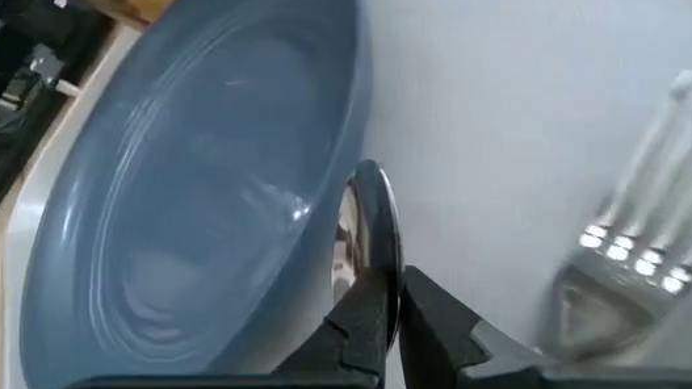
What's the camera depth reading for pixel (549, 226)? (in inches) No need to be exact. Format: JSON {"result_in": 5}
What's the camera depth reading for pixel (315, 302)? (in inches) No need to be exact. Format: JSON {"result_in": 6}
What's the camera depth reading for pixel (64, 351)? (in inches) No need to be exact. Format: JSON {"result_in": 8}
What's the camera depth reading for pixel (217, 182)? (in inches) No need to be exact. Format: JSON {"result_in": 9}
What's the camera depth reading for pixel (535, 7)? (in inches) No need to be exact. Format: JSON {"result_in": 6}
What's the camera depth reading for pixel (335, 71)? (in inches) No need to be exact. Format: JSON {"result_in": 8}
